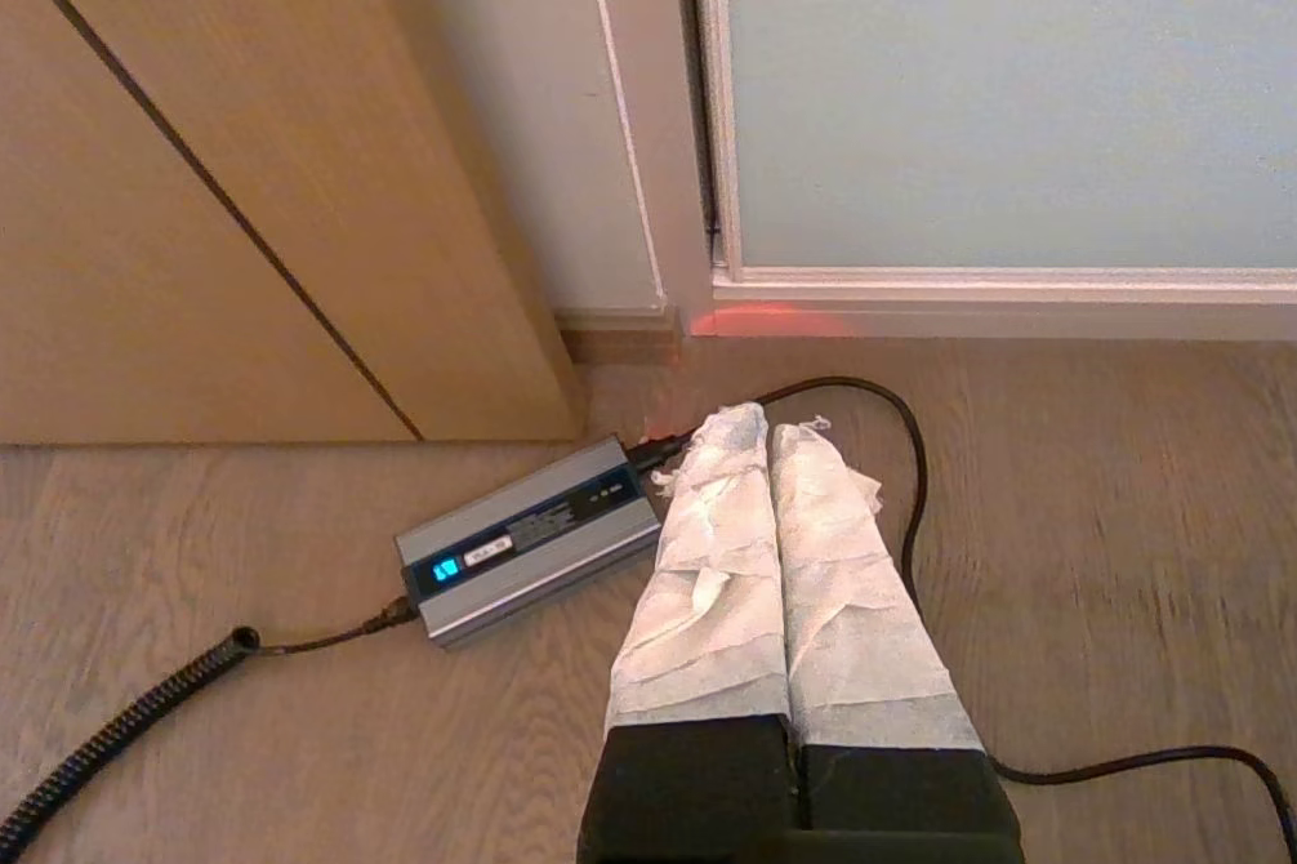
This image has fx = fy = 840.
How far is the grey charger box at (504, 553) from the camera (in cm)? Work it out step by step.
Real size ~ 22.6 cm
Edge pixels: (410, 598), (642, 489)
Apparent size = sqrt((642 - 410)**2 + (598 - 489)**2) = 256 px
Distance from the camera = focal length * real size / apparent size = 840 * 22.6 / 256 = 74.2 cm
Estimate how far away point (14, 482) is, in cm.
89.8
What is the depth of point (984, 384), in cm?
82.9
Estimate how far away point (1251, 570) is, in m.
0.729
